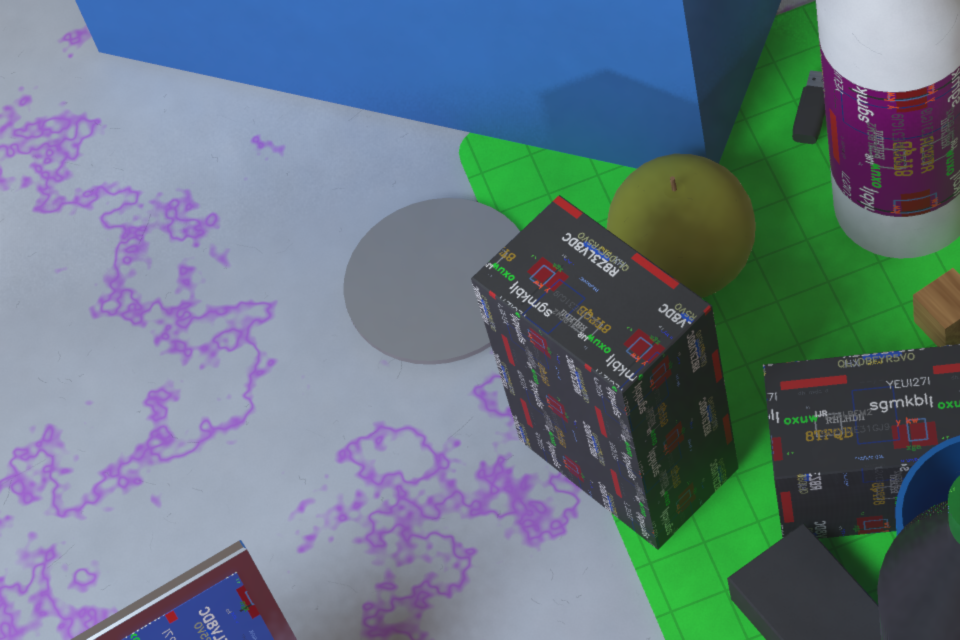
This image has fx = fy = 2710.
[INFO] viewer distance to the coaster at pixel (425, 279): 147 cm
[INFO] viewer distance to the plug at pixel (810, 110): 149 cm
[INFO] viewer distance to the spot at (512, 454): 142 cm
